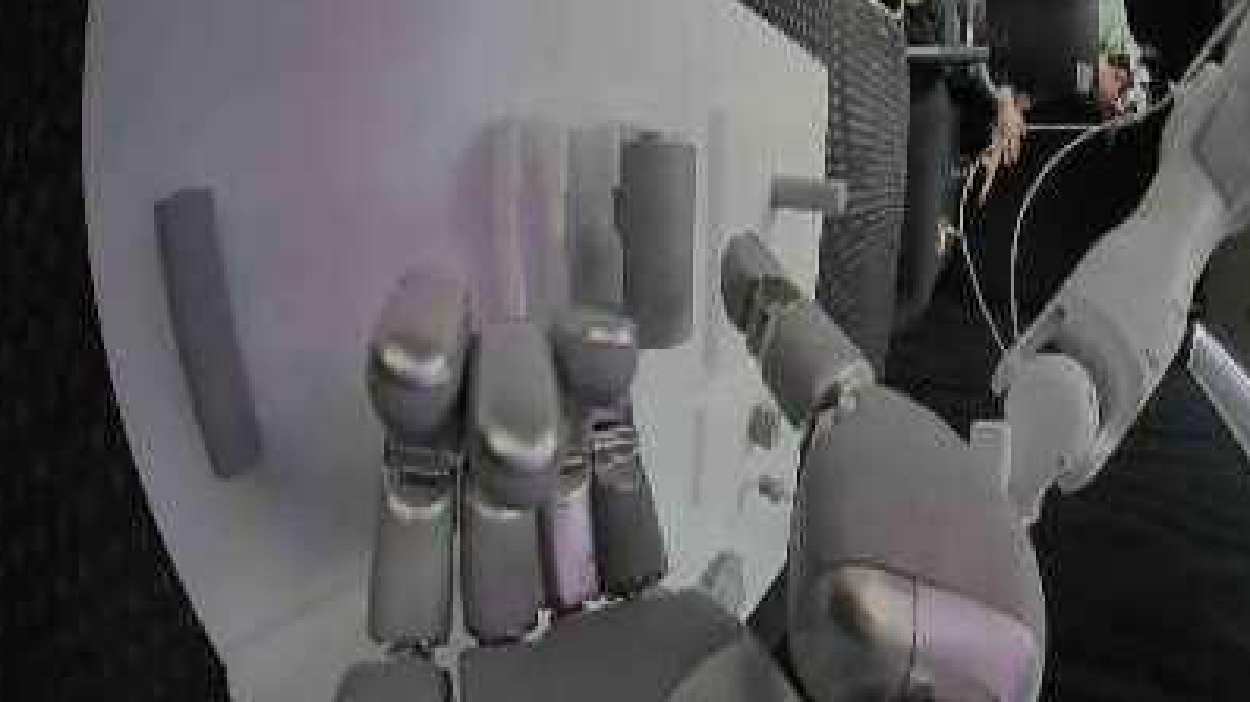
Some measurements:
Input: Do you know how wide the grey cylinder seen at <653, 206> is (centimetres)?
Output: 2.4
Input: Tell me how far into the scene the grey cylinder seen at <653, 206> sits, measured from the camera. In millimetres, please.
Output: 136
